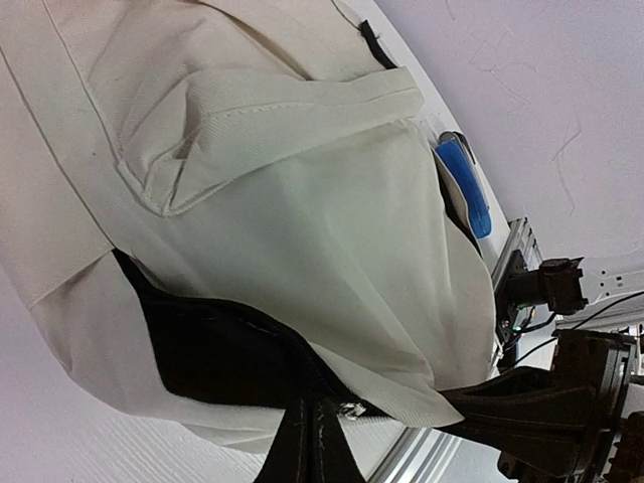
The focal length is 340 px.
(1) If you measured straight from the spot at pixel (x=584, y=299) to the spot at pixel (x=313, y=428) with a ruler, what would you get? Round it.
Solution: 51 cm.
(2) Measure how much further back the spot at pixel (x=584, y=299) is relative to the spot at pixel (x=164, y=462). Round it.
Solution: 19 cm.
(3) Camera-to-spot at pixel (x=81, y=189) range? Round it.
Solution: 16 cm.
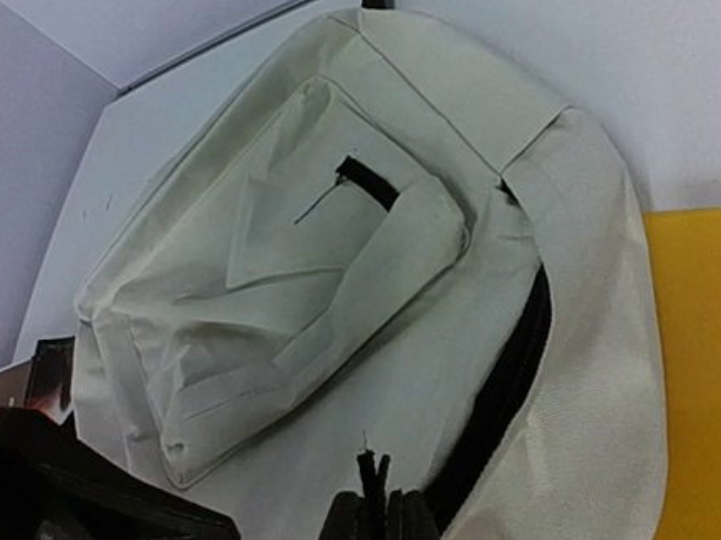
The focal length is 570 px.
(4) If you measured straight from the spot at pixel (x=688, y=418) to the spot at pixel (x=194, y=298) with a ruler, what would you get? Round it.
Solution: 28 cm.
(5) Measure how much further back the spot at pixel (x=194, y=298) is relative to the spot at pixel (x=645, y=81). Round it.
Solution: 6 cm.
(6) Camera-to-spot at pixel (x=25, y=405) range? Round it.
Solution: 48 cm.
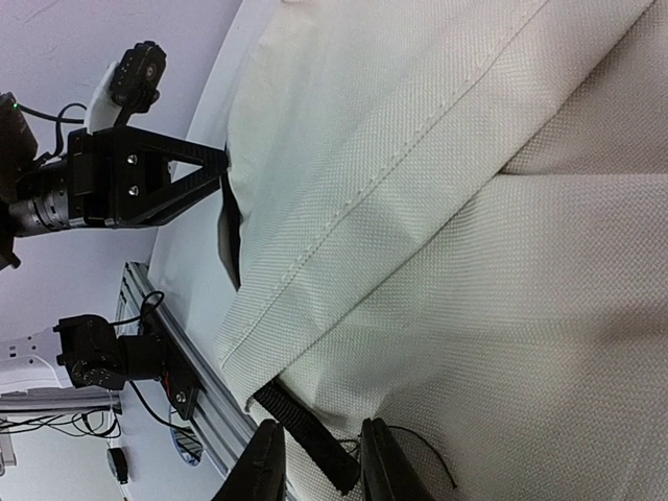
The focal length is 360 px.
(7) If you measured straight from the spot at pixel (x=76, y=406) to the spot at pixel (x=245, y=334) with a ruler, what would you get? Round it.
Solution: 68 cm.
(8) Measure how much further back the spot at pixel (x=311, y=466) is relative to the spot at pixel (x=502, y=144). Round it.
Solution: 2 cm.
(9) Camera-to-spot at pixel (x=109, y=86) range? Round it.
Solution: 22 cm.
